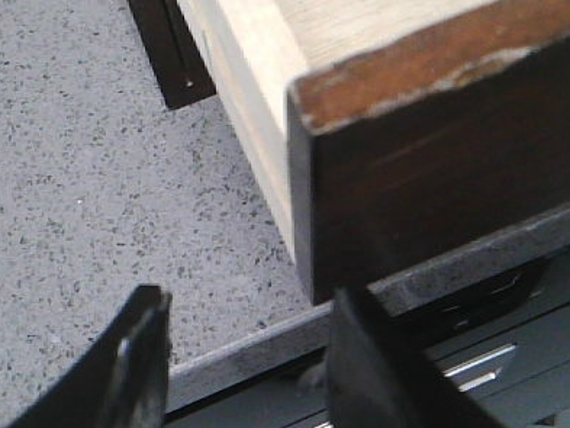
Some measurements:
1. How far away from the viewer does the surface at <327, 73> sit?
About 3.6 inches.
2. Which is further off, the surface at <22, 299> or the surface at <438, 174>?
The surface at <22, 299>.
3. Can you estimate how far the surface at <22, 299> is from the surface at <300, 360>?
About 4.5 inches.
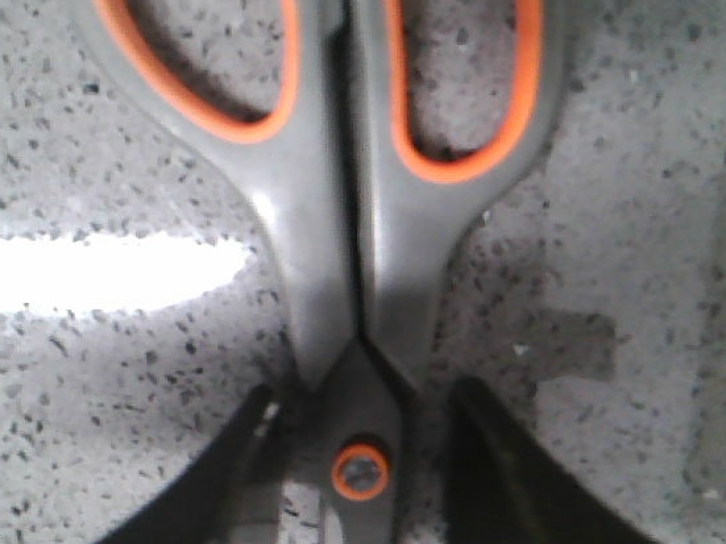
4. How far away from the viewer does the surface at <170, 182> sit?
About 4.5 inches.
5. Can you estimate how far the surface at <341, 3> is from the surface at <427, 361>?
About 2.4 inches.
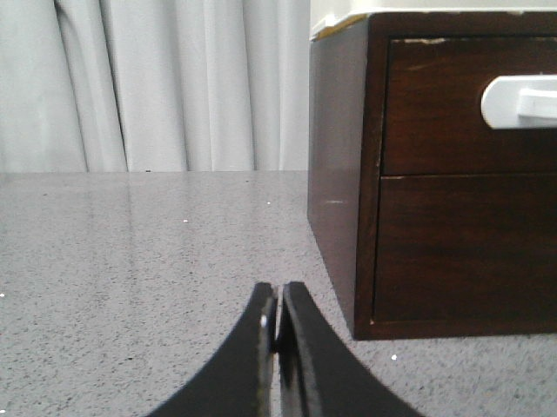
6. How far away from the viewer does the surface at <73, 372> sit?
About 10.6 inches.
7. Can you estimate how far the surface at <162, 169> is from the surface at <528, 16>?
About 25.1 inches.
